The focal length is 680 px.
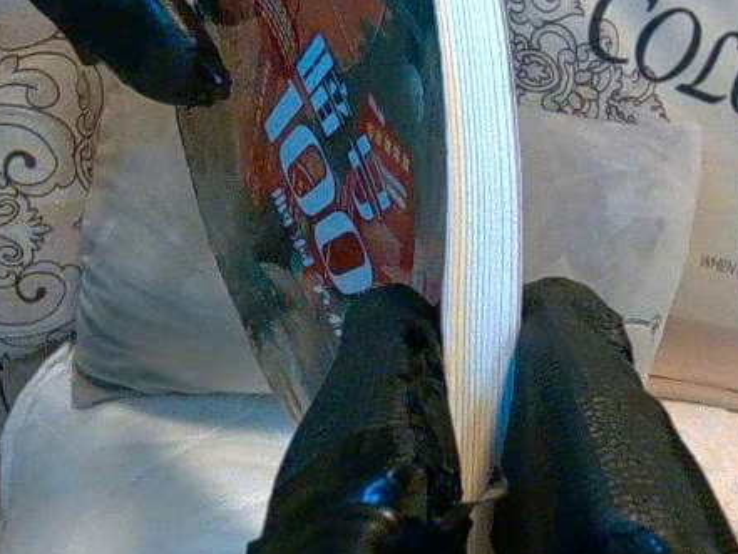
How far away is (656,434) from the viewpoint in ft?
0.206

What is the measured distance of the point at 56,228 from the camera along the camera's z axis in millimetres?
451

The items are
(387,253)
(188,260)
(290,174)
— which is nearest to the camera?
(387,253)

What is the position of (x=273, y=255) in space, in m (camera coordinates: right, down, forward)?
(-0.023, -0.005, 0.170)

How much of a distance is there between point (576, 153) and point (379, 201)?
349 mm

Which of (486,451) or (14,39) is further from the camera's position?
(14,39)

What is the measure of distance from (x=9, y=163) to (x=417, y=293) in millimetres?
414

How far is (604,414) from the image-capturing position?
64mm

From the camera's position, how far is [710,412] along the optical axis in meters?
0.628

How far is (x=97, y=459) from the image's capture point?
16.59 inches

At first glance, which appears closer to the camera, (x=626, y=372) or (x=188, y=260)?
(x=626, y=372)

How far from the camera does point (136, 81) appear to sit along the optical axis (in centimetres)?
15.9

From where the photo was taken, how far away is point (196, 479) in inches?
16.08

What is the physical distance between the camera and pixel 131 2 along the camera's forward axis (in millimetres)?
149

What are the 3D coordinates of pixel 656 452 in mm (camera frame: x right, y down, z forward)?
(26, 16, 61)

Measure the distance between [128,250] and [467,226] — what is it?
351mm

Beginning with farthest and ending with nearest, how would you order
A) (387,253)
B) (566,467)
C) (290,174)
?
(290,174) > (387,253) > (566,467)

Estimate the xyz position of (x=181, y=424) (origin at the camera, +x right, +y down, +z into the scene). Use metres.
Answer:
(-0.117, 0.093, 0.441)

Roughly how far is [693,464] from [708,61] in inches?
22.42

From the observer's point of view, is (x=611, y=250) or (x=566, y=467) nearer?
(x=566, y=467)

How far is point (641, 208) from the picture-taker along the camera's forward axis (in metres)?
0.442

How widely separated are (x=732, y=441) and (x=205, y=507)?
1.525 ft
